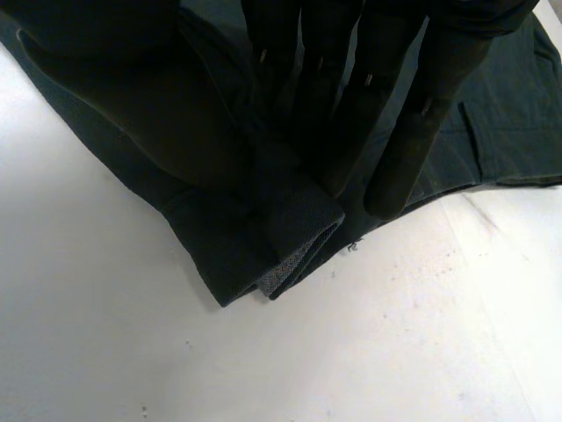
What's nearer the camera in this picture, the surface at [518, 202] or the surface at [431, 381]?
the surface at [431, 381]

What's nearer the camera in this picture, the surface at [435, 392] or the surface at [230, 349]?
the surface at [230, 349]

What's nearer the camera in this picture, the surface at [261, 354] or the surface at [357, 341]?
the surface at [261, 354]

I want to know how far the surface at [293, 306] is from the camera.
about 14.2 cm

